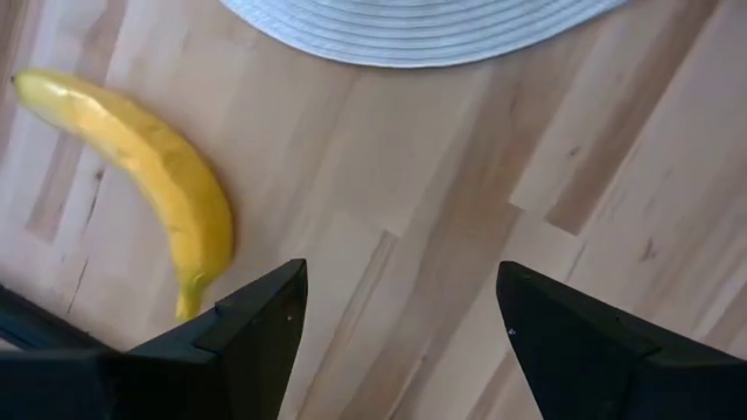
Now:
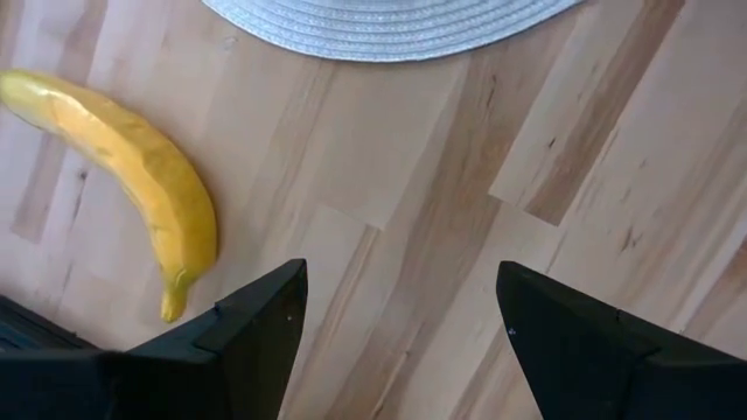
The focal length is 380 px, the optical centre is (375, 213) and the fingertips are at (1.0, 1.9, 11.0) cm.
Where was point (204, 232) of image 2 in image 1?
[221, 235]
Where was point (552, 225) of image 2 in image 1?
[572, 235]
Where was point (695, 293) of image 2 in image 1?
[717, 304]
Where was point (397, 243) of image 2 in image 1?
[414, 249]
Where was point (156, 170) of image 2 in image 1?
[175, 173]
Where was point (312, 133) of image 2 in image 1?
[330, 138]
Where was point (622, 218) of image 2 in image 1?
[643, 229]
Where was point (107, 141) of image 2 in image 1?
[127, 143]
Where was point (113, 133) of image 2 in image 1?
[133, 135]
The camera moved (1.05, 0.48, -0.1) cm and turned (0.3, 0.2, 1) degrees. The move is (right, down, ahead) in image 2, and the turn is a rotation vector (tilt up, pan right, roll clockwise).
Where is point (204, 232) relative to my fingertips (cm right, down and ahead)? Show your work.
In image 1: (221, 235)
Lens distortion: small
Without the rotation = (221, 235) rotated by (-0.3, -0.2, -1) degrees = (220, 240)
Parallax in x = 220 − 204 = 16 px
Pixels from centre = 220 − 375 = -155 px
Depth = (focal length × move right − pixels from centre × move ahead) ÷ parallax = (380 × 1.05 − (-155) × (-0.1)) ÷ 16 = (399 − 15.5) ÷ 16 = 383.5 ÷ 16 = 24.0 cm
Right of the camera = (x − centre x) × depth ÷ focal length = (204 − 375) × 24.0 ÷ 380 = -10.8 cm
Down from the camera = (y − centre y) × depth ÷ focal length = (232 − 213) × 24.0 ÷ 380 = 1.2 cm
Offset = (right, down, depth) − fingertips = (-10.8, 1.2, 24.0) − (1.0, 1.9, 11.0) = (-11.8, -0.7, 13.0) cm
Would the fingertips close on that exact spot? no
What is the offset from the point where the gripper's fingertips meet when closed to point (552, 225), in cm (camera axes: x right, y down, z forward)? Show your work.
In image 1: (572, 235)
Lens distortion: small
Without the rotation = (572, 235) rotated by (-0.3, -0.2, -1) degrees = (571, 234)
Parallax in x = 571 − 552 = 19 px
Pixels from centre = 571 − 375 = 196 px
Depth = (focal length × move right − pixels from centre × move ahead) ÷ parallax = (380 × 1.05 − 196 × (-0.1)) ÷ 19 = (399 − (-19.6)) ÷ 19 = 418.6 ÷ 19 = 22.0 cm
Right of the camera = (x − centre x) × depth ÷ focal length = (552 − 375) × 22.0 ÷ 380 = 10.2 cm
Down from the camera = (y − centre y) × depth ÷ focal length = (225 − 213) × 22.0 ÷ 380 = 0.7 cm
Offset = (right, down, depth) − fingertips = (10.2, 0.7, 22.0) − (1.0, 1.9, 11.0) = (9.2, -1.2, 11.0) cm
Would the fingertips close on that exact spot? no
